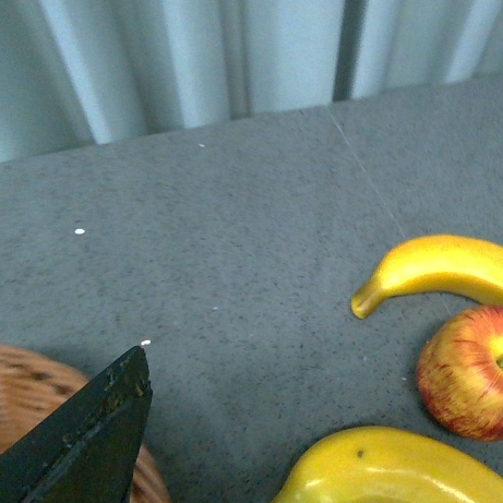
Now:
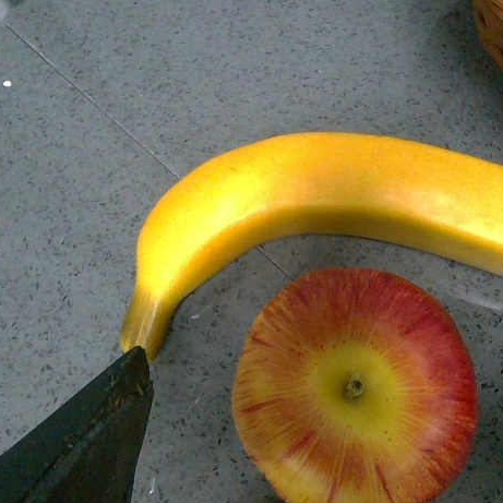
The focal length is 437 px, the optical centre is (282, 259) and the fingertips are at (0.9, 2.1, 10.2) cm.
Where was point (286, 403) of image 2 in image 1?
[478, 345]
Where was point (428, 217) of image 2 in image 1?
out of view
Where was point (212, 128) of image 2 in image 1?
[431, 219]
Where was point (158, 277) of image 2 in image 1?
[389, 278]
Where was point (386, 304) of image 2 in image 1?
out of view
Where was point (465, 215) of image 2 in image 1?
out of view
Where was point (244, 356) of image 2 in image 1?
[459, 321]
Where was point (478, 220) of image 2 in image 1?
out of view
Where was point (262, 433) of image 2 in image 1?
[462, 352]
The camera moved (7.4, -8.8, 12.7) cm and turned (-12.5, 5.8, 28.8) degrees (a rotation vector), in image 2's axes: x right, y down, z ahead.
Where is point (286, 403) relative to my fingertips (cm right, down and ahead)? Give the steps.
In image 1: (478, 345)
Lens distortion: small
Corrected for the turn = (478, 345) rotated by (12.5, -5.8, -28.8) degrees = (423, 161)
Parallax in y = 161 - 403 = -242 px
Pixels from centre = 161 - 259 = -98 px
Depth = (focal length * move down - pixels from centre * move ahead) / parallax = (437 * (-8.8) - (-98) * 12.7) / (-242) = (-3845.6 - (-1244.6)) / (-242) = -2601 / (-242) = 10.7 cm
Right of the camera = (x - centre x) * depth / focal length = (286 - 282) * 10.7 / 437 = 0.1 cm
Down from the camera = (y - centre y) * depth / focal length = (403 - 259) * 10.7 / 437 = 3.5 cm
From the fingertips = (right, down, depth) - fingertips = (0.1, 3.5, 10.7) - (0.9, 2.1, 10.2) = (-0.8, 1.4, 0.5) cm
Would closing now pinch that exact spot? maybe
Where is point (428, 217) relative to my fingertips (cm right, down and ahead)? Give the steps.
In image 1: out of view, so can't triangulate
Depth by eye: about 15.5 cm
Right of the camera = (x - centre x) * depth / focal length = (428 - 282) * 15.5 / 437 = 5.2 cm
Down from the camera = (y - centre y) * depth / focal length = (217 - 259) * 15.5 / 437 = -1.5 cm
From the fingertips = (right, down, depth) - fingertips = (5.2, -1.5, 15.5) - (0.9, 2.1, 10.2) = (4.3, -3.6, 5.3) cm
Would closing now pinch that exact spot? no
